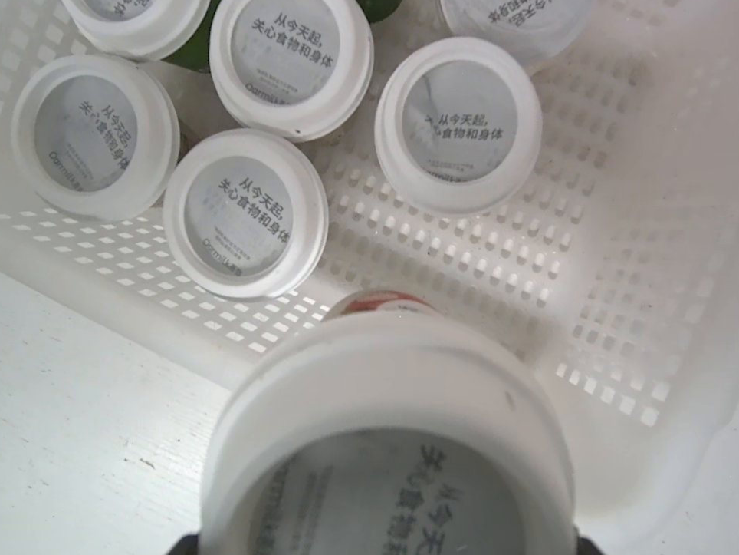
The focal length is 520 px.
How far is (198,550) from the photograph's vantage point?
90mm

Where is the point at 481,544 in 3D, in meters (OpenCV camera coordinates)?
(0.019, 0.042, 0.088)

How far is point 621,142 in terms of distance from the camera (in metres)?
0.29

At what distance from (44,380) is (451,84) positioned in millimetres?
286

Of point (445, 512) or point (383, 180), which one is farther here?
point (383, 180)

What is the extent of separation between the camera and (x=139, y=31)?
8.84 inches

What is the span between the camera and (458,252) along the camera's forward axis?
0.29m

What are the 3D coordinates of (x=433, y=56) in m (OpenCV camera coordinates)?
(0.028, -0.088, 0.219)

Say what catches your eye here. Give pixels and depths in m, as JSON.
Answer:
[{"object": "white perforated basket", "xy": [671, 211], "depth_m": 0.238}]

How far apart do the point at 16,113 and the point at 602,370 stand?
0.936 ft

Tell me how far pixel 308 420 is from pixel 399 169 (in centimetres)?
15.6

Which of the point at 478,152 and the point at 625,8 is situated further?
the point at 625,8

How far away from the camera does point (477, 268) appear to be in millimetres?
298

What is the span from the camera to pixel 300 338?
9.0cm

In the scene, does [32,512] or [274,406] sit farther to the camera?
[32,512]

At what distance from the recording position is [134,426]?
31.1 cm

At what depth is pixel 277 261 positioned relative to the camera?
219mm

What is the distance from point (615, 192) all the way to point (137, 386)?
296 mm
